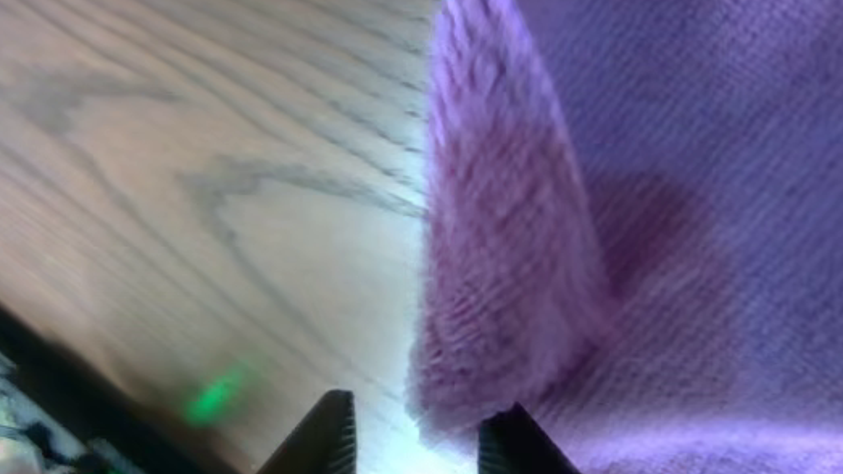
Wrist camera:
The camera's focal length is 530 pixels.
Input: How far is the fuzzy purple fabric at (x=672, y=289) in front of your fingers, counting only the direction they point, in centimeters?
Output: Roughly 2.6 cm ahead of the tips.
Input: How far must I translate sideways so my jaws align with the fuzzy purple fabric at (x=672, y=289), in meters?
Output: I'd say 0.059 m to the right.
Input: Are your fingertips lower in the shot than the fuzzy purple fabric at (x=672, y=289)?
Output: Yes.
